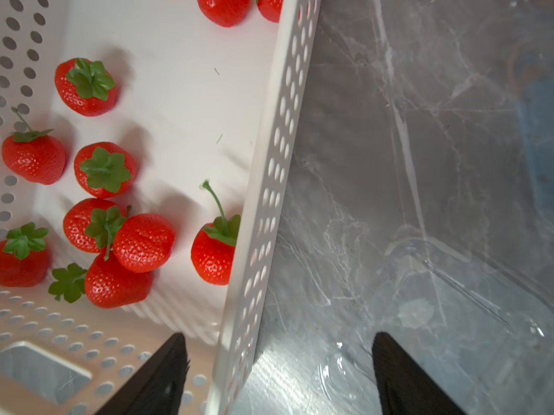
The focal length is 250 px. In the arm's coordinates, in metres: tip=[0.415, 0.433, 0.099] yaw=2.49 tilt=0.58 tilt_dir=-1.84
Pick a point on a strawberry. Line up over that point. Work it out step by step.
Strawberry: pixel (32, 152)
Spot straight below the gripper: (309, 291)
Error right in the image ~ -0.225 m
Error up in the image ~ 0.099 m
Image right, in the arm's axes = (cos(yaw), sin(yaw)) = (cos(2.49), sin(2.49)) = (-0.795, 0.606)
Image up, in the arm's axes = (-sin(yaw), cos(yaw)) = (-0.606, -0.795)
Move = error right * image right + error up * image up = -0.225 * (-0.795, 0.606) + 0.099 * (-0.606, -0.795) = (0.119, -0.215) m
New position = tip + move = (0.415, 0.433) + (0.119, -0.215) = (0.534, 0.218) m
Length of the move = sqrt(0.119**2 + (-0.215)**2) = 0.246 m
Lined up already (within 0.02 m)? 0.246 >= 0.02, so no
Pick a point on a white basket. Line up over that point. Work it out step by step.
White basket: pixel (209, 82)
Spot straight below the gripper: (309, 291)
Error right in the image ~ -0.079 m
Error up in the image ~ 0.150 m
Image right, in the arm's axes = (cos(yaw), sin(yaw)) = (cos(2.49), sin(2.49)) = (-0.795, 0.606)
Image up, in the arm's axes = (-sin(yaw), cos(yaw)) = (-0.606, -0.795)
Move = error right * image right + error up * image up = -0.079 * (-0.795, 0.606) + 0.150 * (-0.606, -0.795) = (-0.028, -0.167) m
New position = tip + move = (0.415, 0.433) + (-0.028, -0.167) = (0.387, 0.266) m
Length of the move = sqrt((-0.028)**2 + (-0.167)**2) = 0.169 m
Lined up already (within 0.02 m)? 0.169 >= 0.02, so no
